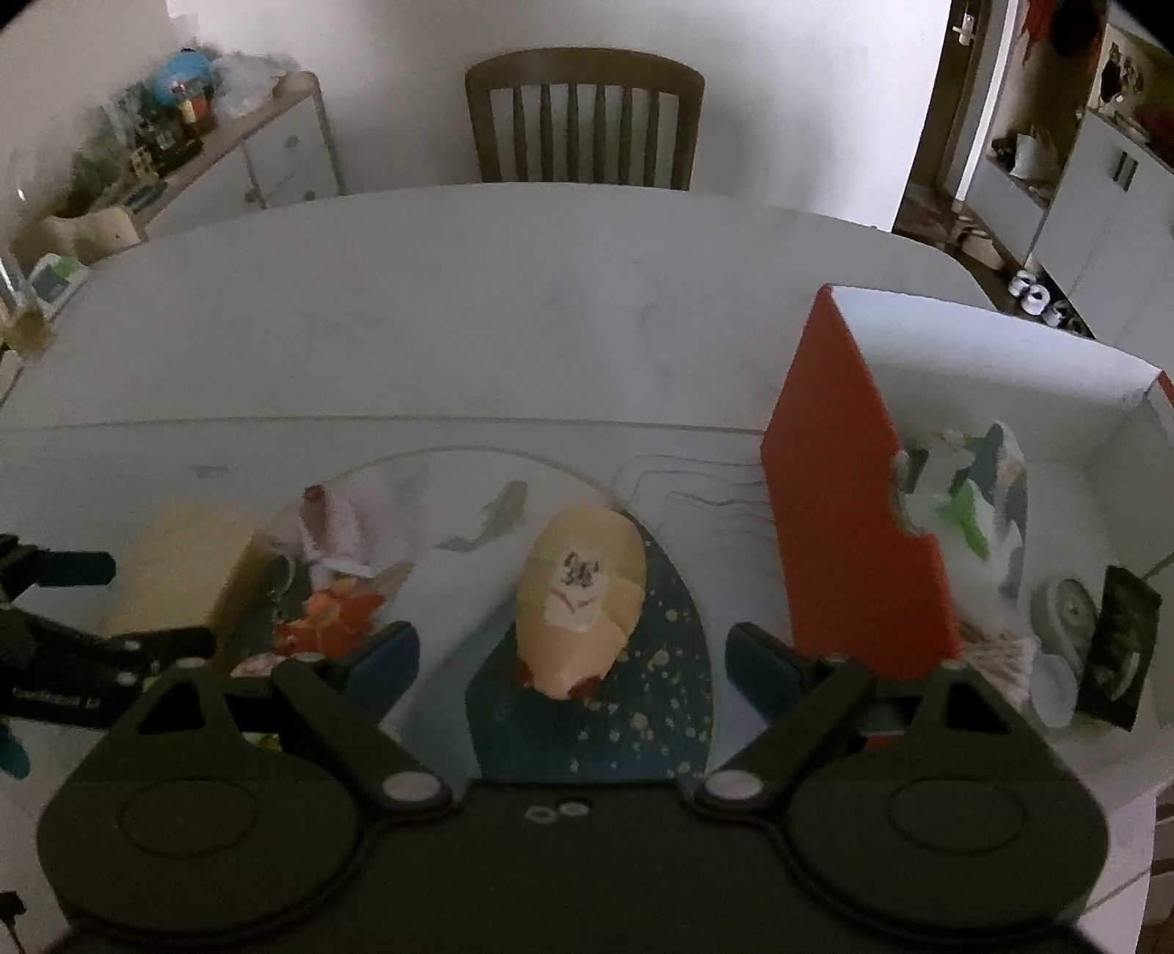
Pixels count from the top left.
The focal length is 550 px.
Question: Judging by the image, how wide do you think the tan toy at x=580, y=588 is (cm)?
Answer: 4.7 cm

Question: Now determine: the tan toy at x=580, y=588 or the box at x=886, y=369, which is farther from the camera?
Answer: The box

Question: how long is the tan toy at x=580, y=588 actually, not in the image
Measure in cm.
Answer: 7.6 cm

